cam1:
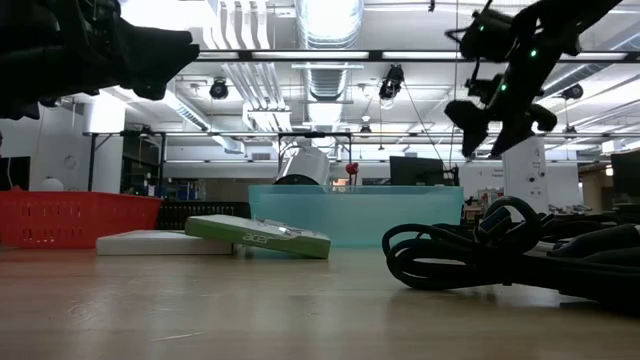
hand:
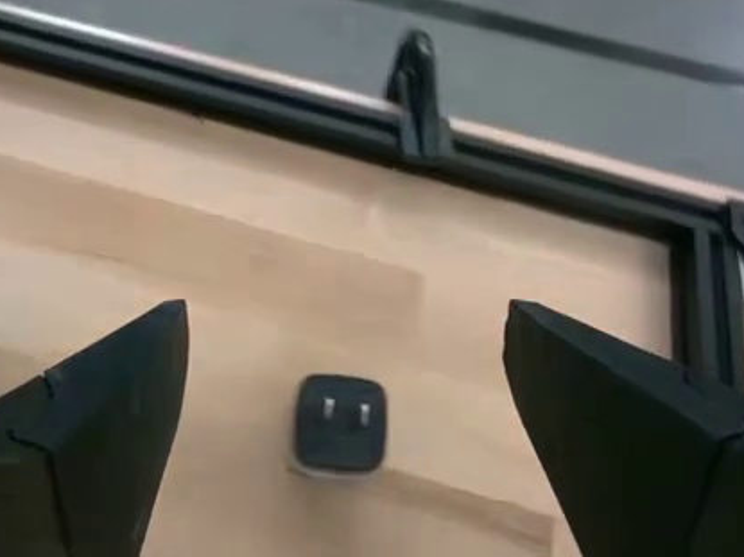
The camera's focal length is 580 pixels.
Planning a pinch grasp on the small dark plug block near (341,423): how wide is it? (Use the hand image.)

31 millimetres

